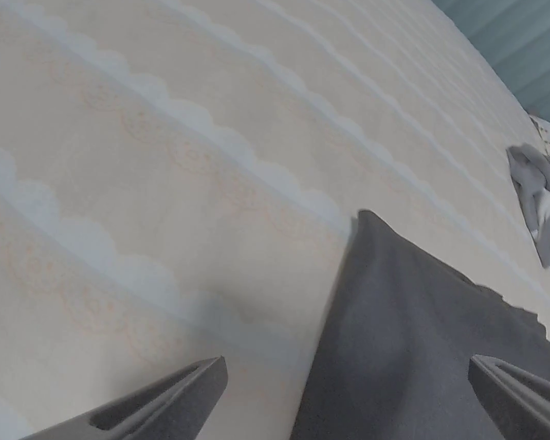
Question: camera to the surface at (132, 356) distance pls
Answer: 3.5 in

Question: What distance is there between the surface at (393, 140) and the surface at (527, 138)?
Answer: 29.9 in

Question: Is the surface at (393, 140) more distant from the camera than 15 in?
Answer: No

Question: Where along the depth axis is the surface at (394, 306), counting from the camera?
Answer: 5.2 in

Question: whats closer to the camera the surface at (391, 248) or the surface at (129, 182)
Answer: The surface at (129, 182)

